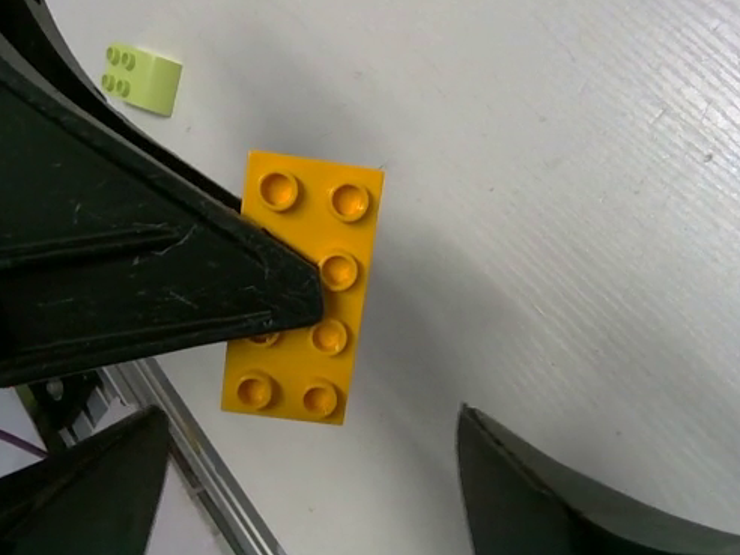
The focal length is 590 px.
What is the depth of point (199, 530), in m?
0.393
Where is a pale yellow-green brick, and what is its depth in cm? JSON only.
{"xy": [143, 78], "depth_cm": 35.6}
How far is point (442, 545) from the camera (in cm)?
29.5
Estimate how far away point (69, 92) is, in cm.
15.5
